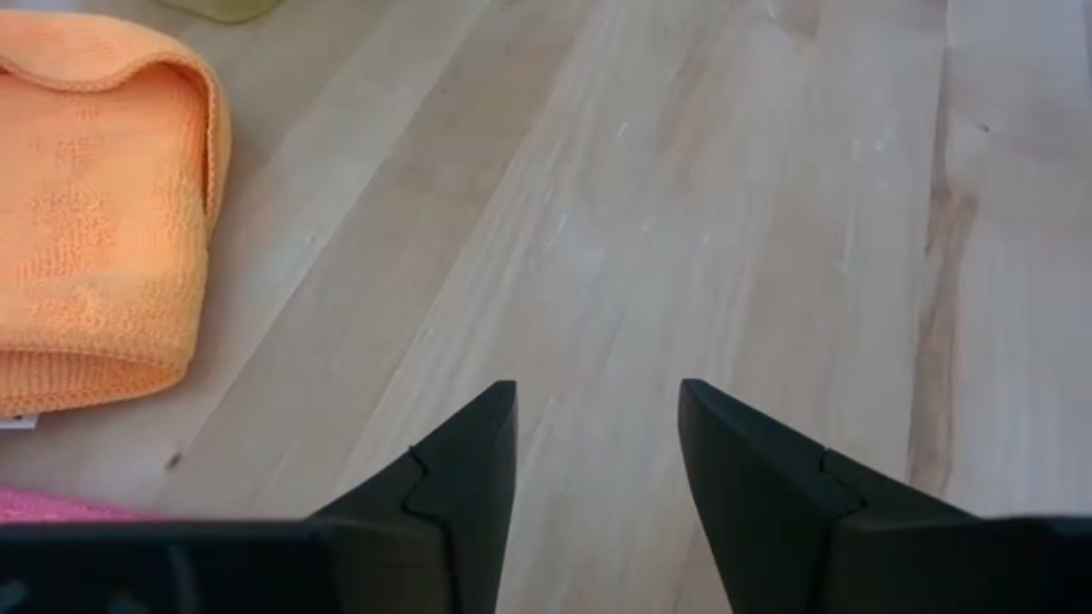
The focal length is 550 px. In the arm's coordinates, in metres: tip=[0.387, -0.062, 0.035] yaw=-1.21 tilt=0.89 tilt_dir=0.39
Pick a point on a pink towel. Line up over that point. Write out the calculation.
Pink towel: pixel (46, 505)
Where the gripper would land: (596, 467)
Gap right in the image ≈ -0.149 m
Gap up in the image ≈ -0.009 m
Image right, in the arm's axes = (cos(yaw), sin(yaw)) = (cos(-1.21), sin(-1.21)) = (0.353, -0.936)
Image up, in the arm's axes = (-sin(yaw), cos(yaw)) = (0.936, 0.353)
Move = gap right × image right + gap up × image up = -0.149 × (0.353, -0.936) + (-0.009) × (0.936, 0.353) = (-0.061, 0.136) m
Goal = tip + move = (0.387, -0.062) + (-0.061, 0.136) = (0.326, 0.074) m
Length of the move = √((-0.061)² + 0.136²) = 0.149 m
Lined up to begin with (within 0.02 m)? 0.149 ≥ 0.02, so no
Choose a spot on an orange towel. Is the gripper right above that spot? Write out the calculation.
Orange towel: pixel (115, 133)
Where the gripper would land: (596, 467)
Gap right in the image ≈ -0.160 m
Gap up in the image ≈ 0.108 m
Image right, in the arm's axes = (cos(yaw), sin(yaw)) = (cos(-1.21), sin(-1.21)) = (0.353, -0.936)
Image up, in the arm's axes = (-sin(yaw), cos(yaw)) = (0.936, 0.353)
Move = gap right × image right + gap up × image up = -0.160 × (0.353, -0.936) + 0.108 × (0.936, 0.353) = (0.045, 0.188) m
Goal = tip + move = (0.387, -0.062) + (0.045, 0.188) = (0.432, 0.126) m
Length of the move = √(0.045² + 0.188²) = 0.193 m
Lined up (within 0.02 m)? 0.193 ≥ 0.02, so no
